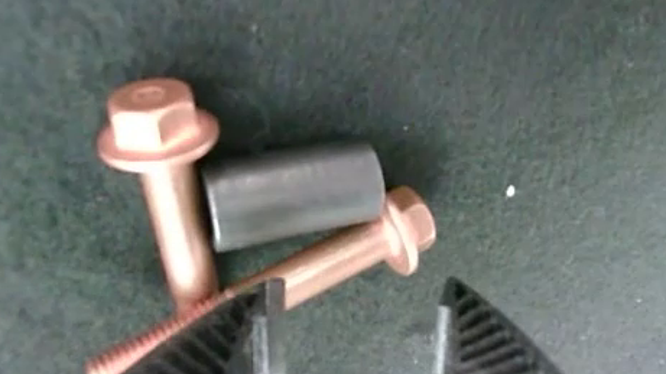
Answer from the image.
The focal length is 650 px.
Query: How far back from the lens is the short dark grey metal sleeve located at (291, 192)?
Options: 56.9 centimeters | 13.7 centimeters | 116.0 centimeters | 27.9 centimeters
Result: 13.7 centimeters
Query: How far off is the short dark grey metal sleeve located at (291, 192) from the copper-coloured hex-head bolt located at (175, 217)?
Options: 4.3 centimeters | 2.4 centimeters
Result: 2.4 centimeters
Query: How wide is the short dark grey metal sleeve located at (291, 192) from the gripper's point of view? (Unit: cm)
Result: 1.8 centimeters.
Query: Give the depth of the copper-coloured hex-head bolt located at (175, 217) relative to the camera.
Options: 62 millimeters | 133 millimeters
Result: 133 millimeters
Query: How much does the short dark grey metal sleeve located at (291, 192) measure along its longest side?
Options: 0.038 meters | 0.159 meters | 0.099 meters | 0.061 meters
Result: 0.038 meters
